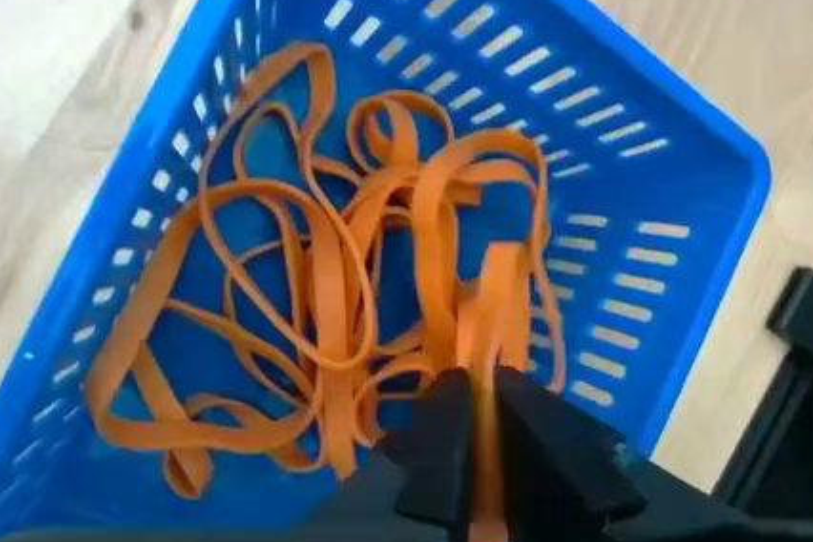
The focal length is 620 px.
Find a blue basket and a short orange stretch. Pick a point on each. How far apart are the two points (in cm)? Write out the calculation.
Blue basket: pixel (453, 20), depth ≈ 12.1 cm
Short orange stretch: pixel (325, 375), depth ≈ 13.2 cm
Difference across the image ≈ 7.6 cm
Depth difference = 13.2 - 12.1 = 1.1 cm
Straight-line distance = sqrt(difference across the image^2 + depth difference^2) = sqrt(7.6^2 + 1.1^2) = 7.7 cm
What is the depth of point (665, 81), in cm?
11.7
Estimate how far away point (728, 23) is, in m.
0.192
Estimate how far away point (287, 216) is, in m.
0.139
